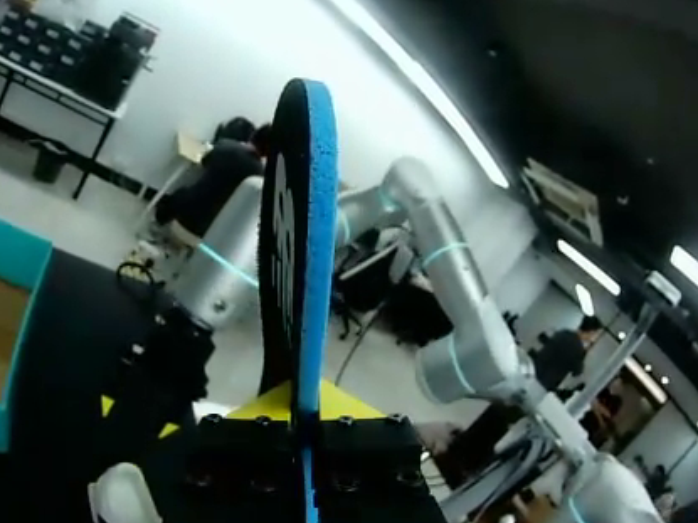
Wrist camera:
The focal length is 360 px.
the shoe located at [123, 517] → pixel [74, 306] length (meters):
0.523
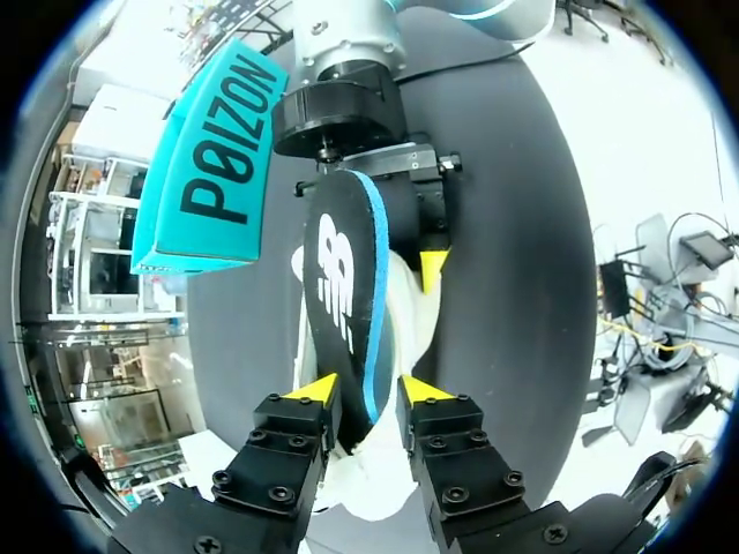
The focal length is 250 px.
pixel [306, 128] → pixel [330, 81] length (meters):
0.032
